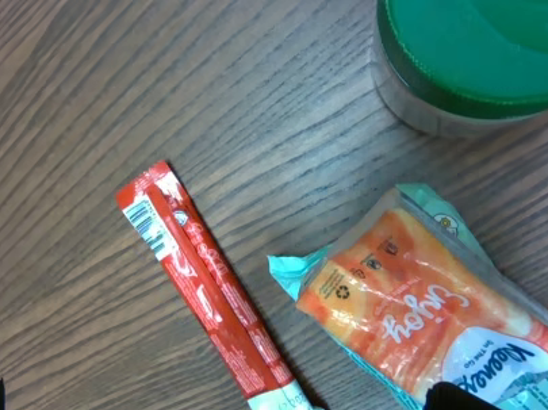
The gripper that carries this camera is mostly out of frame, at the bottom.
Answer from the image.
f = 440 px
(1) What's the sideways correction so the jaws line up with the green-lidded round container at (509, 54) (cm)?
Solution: 7.0 cm right.
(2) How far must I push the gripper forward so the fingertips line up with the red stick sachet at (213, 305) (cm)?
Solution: 11.2 cm.
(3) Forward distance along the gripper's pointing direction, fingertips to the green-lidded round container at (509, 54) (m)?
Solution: 0.041 m.
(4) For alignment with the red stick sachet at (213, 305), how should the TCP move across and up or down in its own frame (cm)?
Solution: 0.2 cm left / 4.7 cm down.
